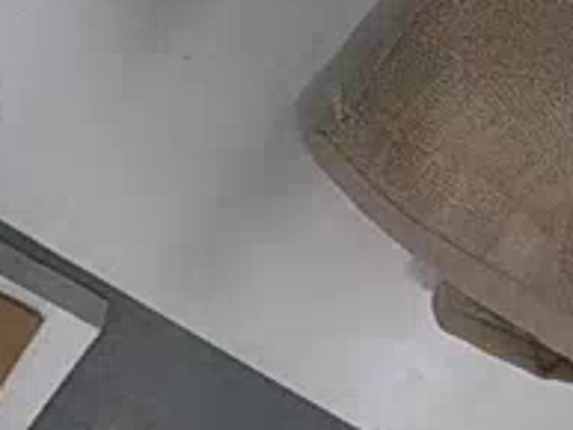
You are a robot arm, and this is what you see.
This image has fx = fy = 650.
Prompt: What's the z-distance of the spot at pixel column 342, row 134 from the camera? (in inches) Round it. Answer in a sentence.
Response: Relative to the camera, the spot at pixel column 342, row 134 sits at a depth of 10 inches.

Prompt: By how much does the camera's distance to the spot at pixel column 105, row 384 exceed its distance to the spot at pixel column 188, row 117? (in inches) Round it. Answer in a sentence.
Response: The spot at pixel column 105, row 384 sits deeper in the scene than the spot at pixel column 188, row 117, by 42 inches.

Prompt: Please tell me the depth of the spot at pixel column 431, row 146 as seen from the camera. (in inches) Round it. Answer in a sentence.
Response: From the lens, the spot at pixel column 431, row 146 is about 10 inches away.

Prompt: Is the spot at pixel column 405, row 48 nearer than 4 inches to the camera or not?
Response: No

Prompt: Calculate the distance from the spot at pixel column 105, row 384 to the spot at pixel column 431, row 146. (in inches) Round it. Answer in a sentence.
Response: The vector from the spot at pixel column 105, row 384 to the spot at pixel column 431, row 146 has a length of 48 inches.

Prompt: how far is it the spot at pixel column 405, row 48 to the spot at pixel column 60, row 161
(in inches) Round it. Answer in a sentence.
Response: The distance separating the spot at pixel column 405, row 48 and the spot at pixel column 60, row 161 is roughly 6 inches.

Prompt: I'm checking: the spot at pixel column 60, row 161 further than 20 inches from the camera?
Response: No

